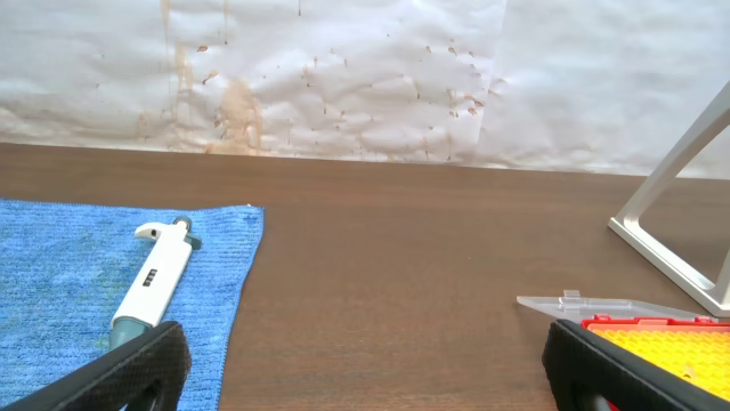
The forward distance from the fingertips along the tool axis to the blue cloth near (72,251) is 21.5 cm.
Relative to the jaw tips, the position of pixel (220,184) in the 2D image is higher.
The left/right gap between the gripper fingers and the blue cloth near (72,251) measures 29.7 cm left.
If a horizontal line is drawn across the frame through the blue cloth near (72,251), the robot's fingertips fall below it.
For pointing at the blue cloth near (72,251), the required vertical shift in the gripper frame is down.
